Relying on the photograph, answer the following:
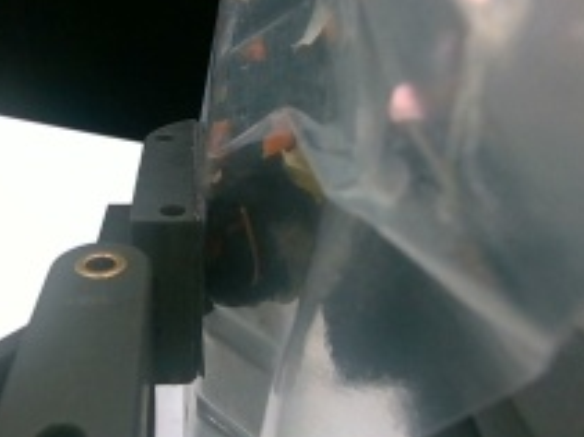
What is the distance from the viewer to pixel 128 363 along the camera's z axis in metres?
0.061

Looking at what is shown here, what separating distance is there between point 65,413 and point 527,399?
44mm

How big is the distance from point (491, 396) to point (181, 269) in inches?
1.68

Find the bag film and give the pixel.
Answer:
[458, 136]

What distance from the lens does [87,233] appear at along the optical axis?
1.404ft

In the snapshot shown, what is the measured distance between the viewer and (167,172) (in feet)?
0.320

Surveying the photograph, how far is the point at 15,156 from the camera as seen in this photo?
0.515 meters

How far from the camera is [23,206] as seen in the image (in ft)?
1.481

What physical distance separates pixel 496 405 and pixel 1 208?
45.3 centimetres

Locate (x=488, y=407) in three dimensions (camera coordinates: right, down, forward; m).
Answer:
(0.020, 0.020, 0.066)

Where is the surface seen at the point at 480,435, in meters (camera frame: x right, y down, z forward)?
(0.019, 0.023, 0.067)

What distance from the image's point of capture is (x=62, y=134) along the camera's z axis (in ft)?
1.847

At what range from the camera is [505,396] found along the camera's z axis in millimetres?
64

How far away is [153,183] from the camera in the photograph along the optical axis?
0.094 metres
